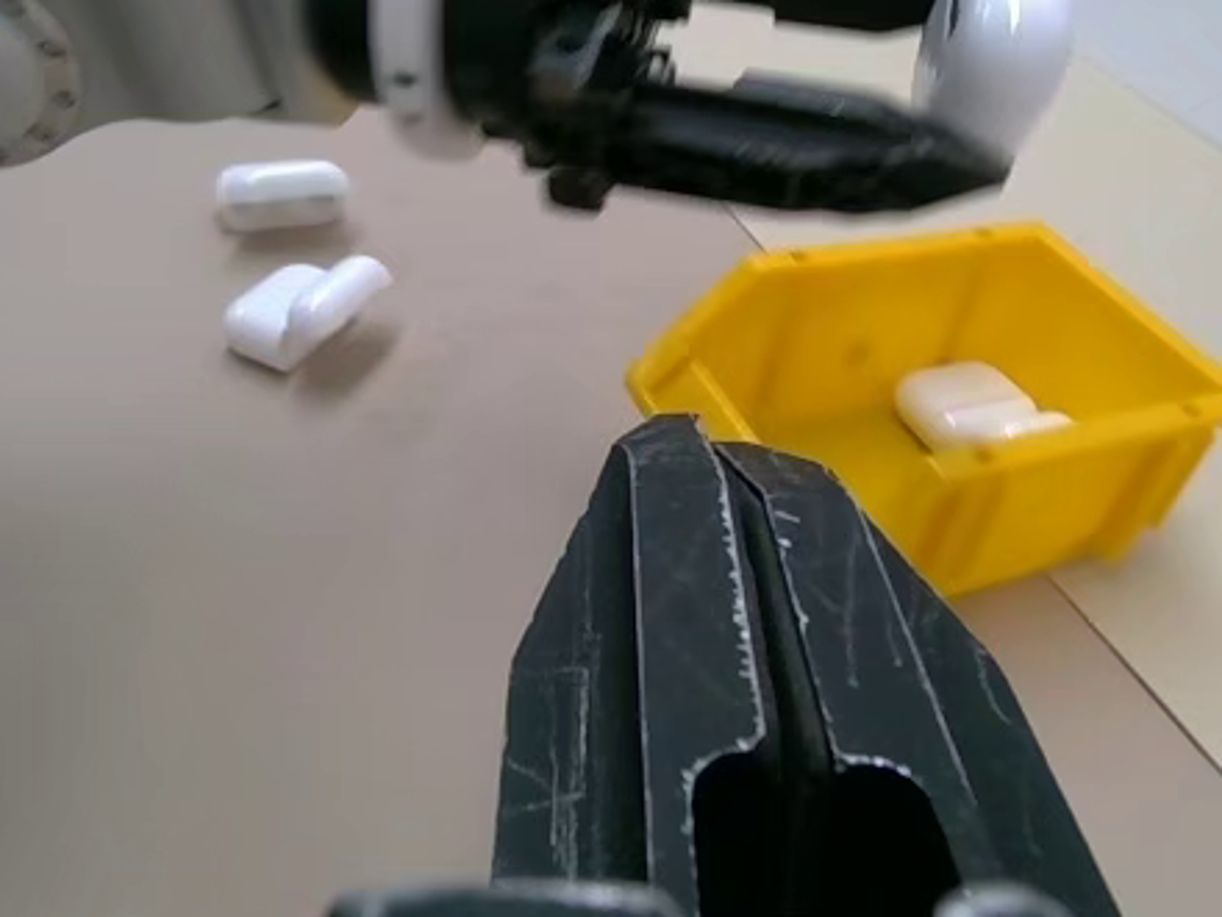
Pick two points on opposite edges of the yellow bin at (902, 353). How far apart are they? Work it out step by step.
Actual size ≈ 16.0 cm
Endpoints: (744, 260), (1167, 511)
Apparent size = √((1167 - 744)² + (511 - 260)²) = 492 px
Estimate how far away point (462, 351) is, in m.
0.438
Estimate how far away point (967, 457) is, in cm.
29.6
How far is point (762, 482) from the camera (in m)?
0.078
